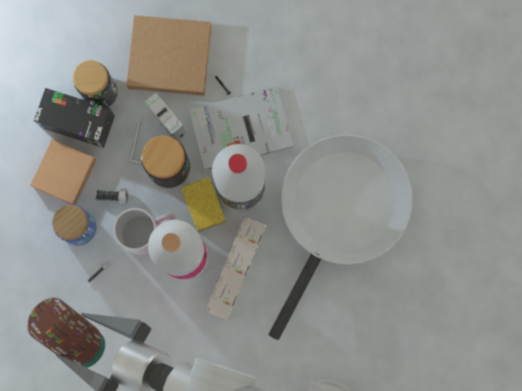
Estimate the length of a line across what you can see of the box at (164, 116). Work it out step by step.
Real size: about 9.5 cm
Endpoints: (150, 98), (181, 136)
Size in the image = sqrt((181 - 150)^2 + (136 - 98)^2) = 49 px
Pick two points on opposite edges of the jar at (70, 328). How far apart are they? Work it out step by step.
Real size: about 7.1 cm
Endpoints: (52, 352), (81, 315)
Size in the image = sqrt((81 - 52)^2 + (352 - 315)^2) = 47 px
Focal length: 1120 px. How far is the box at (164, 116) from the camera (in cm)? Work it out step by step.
Distance from the camera = focal length * real size / size in the image = 1120 * 9.5 / 49 = 217.1 cm
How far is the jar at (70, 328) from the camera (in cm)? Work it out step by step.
Distance from the camera = focal length * real size / size in the image = 1120 * 7.1 / 47 = 169.2 cm
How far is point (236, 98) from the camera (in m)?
2.102
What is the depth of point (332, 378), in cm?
204.6
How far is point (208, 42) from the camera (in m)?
2.096
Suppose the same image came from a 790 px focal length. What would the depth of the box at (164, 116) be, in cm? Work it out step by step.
Distance from the camera = focal length * real size / size in the image = 790 * 9.5 / 49 = 153.2 cm
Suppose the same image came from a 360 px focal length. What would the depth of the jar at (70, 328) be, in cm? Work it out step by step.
Distance from the camera = focal length * real size / size in the image = 360 * 7.1 / 47 = 54.4 cm
